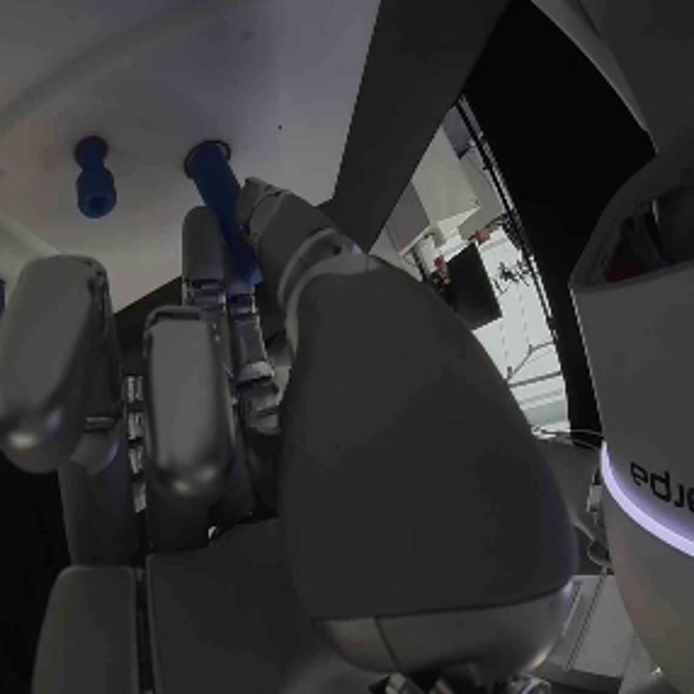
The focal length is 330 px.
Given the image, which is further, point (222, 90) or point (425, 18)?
point (425, 18)

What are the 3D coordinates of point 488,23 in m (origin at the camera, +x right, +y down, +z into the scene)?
(0.089, -0.150, 0.146)

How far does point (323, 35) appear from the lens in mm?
105

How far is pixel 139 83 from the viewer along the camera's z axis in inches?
2.95

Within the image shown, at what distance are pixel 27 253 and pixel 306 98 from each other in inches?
5.63

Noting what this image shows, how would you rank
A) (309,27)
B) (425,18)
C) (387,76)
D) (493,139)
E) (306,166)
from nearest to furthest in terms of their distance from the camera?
1. (309,27)
2. (425,18)
3. (387,76)
4. (306,166)
5. (493,139)

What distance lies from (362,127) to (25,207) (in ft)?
0.592

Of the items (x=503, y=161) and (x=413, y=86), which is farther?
(x=503, y=161)

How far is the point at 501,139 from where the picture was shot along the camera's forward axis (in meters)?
0.993

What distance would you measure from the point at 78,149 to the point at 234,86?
6.0 cm

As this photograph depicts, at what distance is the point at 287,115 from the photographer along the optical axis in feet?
0.444

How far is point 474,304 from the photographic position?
162.5cm

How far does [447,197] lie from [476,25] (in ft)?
5.001

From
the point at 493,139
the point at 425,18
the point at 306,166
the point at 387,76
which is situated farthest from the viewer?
the point at 493,139

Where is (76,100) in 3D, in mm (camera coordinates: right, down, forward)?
(-81, -59, 65)

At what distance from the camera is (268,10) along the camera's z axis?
0.272 ft

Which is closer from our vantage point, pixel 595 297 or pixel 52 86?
pixel 52 86

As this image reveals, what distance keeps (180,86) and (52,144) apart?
0.048 m

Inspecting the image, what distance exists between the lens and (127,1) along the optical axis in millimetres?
54

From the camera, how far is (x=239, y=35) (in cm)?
8.4

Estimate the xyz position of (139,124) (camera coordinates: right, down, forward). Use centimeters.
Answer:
(-7.2, -6.2, 8.8)

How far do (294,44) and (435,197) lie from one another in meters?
1.549

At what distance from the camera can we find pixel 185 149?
0.113 m
